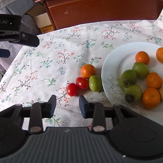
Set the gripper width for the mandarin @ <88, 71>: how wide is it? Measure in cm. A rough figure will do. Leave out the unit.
3
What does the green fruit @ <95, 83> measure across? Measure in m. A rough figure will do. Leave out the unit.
0.02
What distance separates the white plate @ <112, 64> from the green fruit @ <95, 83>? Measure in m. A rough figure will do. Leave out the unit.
0.06
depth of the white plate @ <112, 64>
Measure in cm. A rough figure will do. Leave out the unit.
20
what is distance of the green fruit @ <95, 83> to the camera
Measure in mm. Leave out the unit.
180
